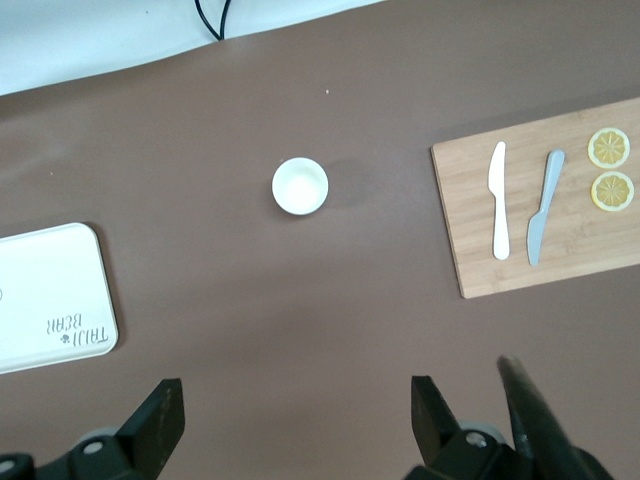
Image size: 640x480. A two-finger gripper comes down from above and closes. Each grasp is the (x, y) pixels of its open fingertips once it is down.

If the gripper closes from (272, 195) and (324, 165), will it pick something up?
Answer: Yes

